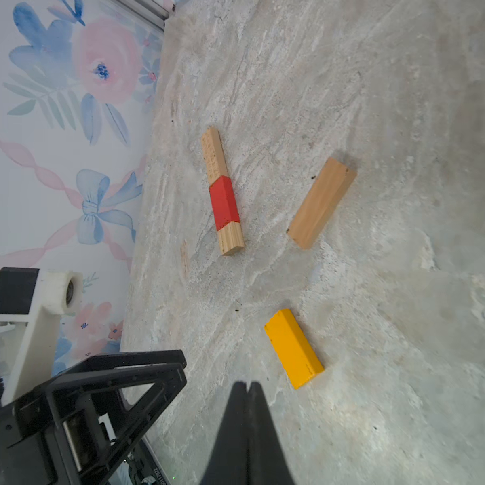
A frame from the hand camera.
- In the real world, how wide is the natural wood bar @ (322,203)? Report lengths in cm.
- roughly 2.8cm
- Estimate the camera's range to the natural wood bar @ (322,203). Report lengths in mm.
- roughly 243mm
